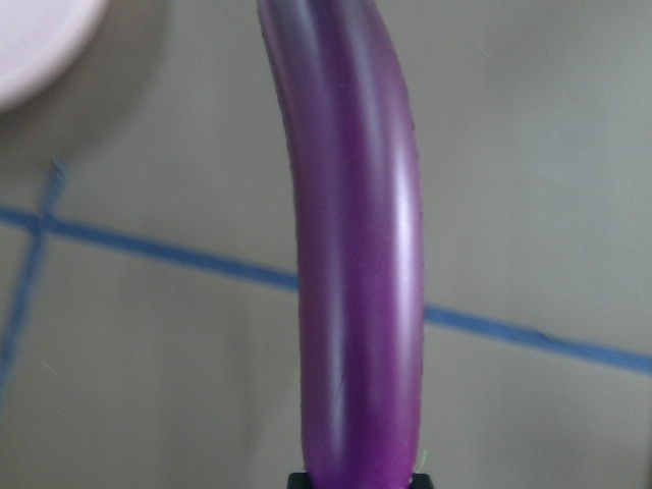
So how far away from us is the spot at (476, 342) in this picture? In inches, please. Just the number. 10.9
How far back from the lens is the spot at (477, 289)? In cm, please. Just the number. 28.3
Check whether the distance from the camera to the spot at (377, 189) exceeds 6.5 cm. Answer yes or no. yes
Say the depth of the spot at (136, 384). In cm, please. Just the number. 27.3
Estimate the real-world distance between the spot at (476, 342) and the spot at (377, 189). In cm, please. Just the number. 20.5
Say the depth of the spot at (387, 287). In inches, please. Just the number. 4.0
